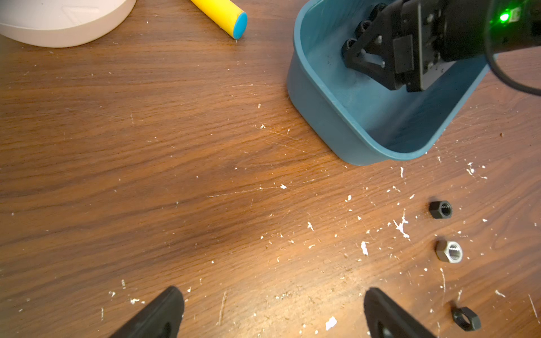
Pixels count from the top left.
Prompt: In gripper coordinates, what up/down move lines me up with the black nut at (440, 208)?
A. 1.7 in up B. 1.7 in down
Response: B. 1.7 in down

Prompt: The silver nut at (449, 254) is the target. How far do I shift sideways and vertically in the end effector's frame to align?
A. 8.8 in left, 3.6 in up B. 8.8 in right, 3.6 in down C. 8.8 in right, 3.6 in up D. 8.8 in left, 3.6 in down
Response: B. 8.8 in right, 3.6 in down

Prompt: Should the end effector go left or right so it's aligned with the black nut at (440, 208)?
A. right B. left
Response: A. right

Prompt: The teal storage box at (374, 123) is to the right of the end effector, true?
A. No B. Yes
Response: B. Yes

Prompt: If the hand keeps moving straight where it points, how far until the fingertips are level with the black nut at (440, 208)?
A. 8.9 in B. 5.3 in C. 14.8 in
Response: B. 5.3 in

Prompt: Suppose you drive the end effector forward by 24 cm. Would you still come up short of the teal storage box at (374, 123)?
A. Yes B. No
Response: B. No

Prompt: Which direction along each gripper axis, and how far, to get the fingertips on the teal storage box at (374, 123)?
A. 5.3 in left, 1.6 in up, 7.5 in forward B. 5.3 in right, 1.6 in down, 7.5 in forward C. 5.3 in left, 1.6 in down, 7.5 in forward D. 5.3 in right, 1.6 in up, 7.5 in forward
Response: D. 5.3 in right, 1.6 in up, 7.5 in forward

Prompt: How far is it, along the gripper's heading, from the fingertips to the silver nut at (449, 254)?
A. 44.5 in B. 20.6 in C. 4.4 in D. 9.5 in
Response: C. 4.4 in

